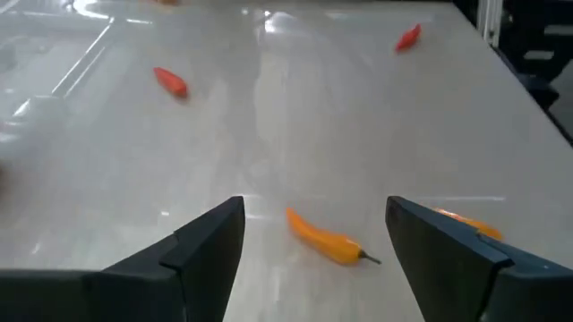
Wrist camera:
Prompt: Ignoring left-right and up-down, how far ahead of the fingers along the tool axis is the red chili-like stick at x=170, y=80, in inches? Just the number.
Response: 7.5

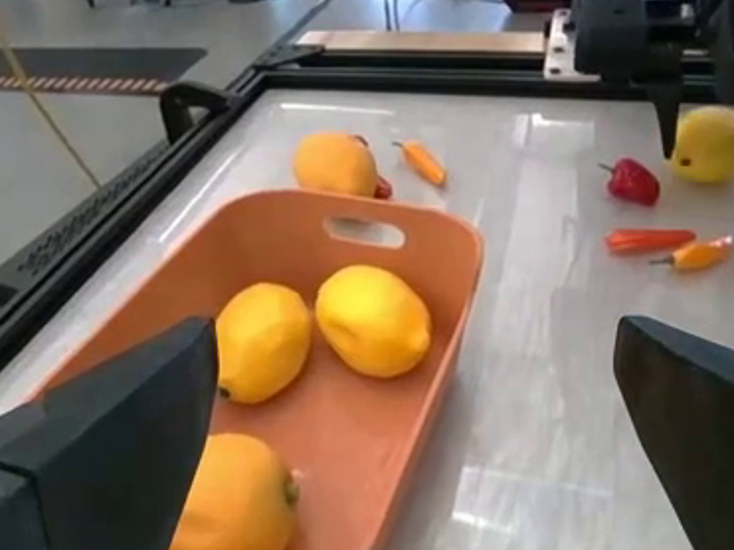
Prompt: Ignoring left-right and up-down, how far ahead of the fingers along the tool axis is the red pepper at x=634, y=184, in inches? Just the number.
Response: 13.0

